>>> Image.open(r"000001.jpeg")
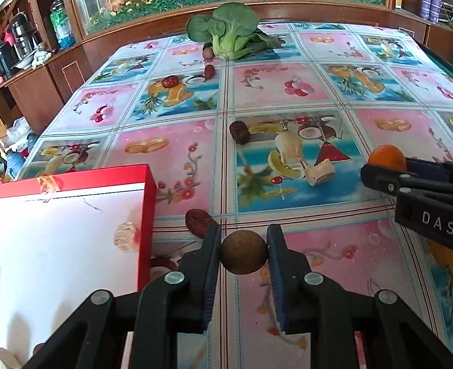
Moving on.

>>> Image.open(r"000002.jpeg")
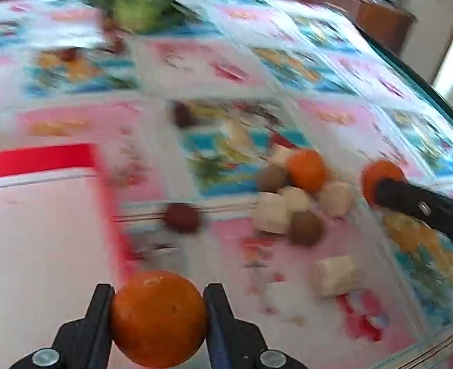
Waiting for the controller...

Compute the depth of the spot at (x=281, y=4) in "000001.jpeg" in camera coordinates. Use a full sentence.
Measured from the camera, the spot at (x=281, y=4) in "000001.jpeg" is 947 mm away.
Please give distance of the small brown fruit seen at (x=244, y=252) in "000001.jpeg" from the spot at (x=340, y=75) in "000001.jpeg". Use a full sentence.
A straight line from the small brown fruit seen at (x=244, y=252) in "000001.jpeg" to the spot at (x=340, y=75) in "000001.jpeg" would be 334 mm long.
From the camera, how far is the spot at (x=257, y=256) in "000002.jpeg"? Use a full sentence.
The spot at (x=257, y=256) in "000002.jpeg" lies at roughly 222 mm from the camera.
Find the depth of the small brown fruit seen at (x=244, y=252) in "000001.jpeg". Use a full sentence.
The camera sees the small brown fruit seen at (x=244, y=252) in "000001.jpeg" at a depth of 108 mm.
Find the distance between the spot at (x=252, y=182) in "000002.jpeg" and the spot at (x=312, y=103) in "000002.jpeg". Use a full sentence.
Measured point to point, the spot at (x=252, y=182) in "000002.jpeg" and the spot at (x=312, y=103) in "000002.jpeg" are 167 mm apart.
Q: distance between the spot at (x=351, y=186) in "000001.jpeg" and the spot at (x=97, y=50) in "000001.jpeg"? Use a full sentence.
Between the spot at (x=351, y=186) in "000001.jpeg" and the spot at (x=97, y=50) in "000001.jpeg", the distance is 1435 mm.
